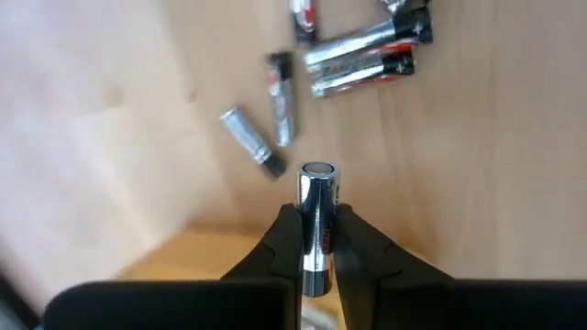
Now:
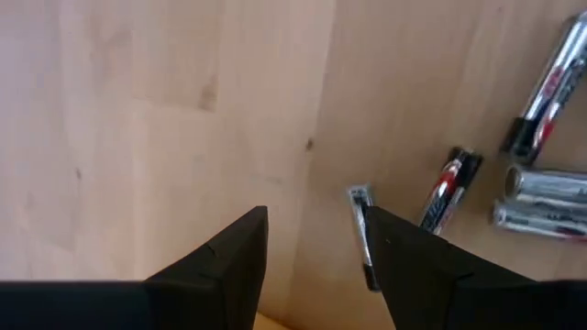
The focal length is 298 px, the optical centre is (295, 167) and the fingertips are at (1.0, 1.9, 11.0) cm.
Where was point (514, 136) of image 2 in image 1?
[297, 28]
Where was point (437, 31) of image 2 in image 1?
out of view
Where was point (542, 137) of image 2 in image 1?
[310, 22]
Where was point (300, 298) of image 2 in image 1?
[248, 210]
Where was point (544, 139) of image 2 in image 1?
[314, 22]
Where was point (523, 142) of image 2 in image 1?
[301, 31]
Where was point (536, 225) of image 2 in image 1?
[334, 87]
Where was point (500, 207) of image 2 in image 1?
[313, 83]
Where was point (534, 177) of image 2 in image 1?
[314, 52]
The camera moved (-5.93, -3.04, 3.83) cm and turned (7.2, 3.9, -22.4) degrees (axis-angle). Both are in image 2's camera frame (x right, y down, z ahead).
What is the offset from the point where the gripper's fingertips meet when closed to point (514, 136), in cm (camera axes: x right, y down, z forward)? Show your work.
Same point in image 1: (297, 28)
Lens distortion: small
Corrected for the turn = (297, 28) rotated by (-7.2, -3.9, 22.4) degrees = (321, 78)
Shift in x = 321 - 514 = -193 px
Pixels from centre = 321 - 295 = 26 px
Depth = (focal length × move right - pixels from centre × move ahead) / shift = (298 × (-5.93) - 26 × 3.83) / (-193) = (-1767.14 - 99.58) / (-193) = -1866.72 / (-193) = 9.7 cm
Right of the camera = (x - centre x) × depth / focal length = (514 - 295) × 9.7 / 298 = 7.1 cm
Down from the camera = (y - centre y) × depth / focal length = (136 - 167) × 9.7 / 298 = -1.0 cm
Offset = (right, down, depth) - fingertips = (7.1, -1.0, 9.7) - (1.0, 1.9, 11.0) = (6.1, -2.9, -1.3) cm
Would the fingertips close on that exact spot? no
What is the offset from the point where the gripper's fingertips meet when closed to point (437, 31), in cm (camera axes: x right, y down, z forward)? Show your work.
Same point in image 1: out of view, so can't triangulate
Depth ≈ 9.9 cm
Right of the camera = (x - centre x) × depth / focal length = (437 - 295) × 9.9 / 298 = 4.7 cm
Down from the camera = (y - centre y) × depth / focal length = (31 - 167) × 9.9 / 298 = -4.5 cm
Offset = (right, down, depth) - fingertips = (4.7, -4.5, 9.9) - (1.0, 1.9, 11.0) = (3.7, -6.4, -1.1) cm
Would the fingertips close on that exact spot? no
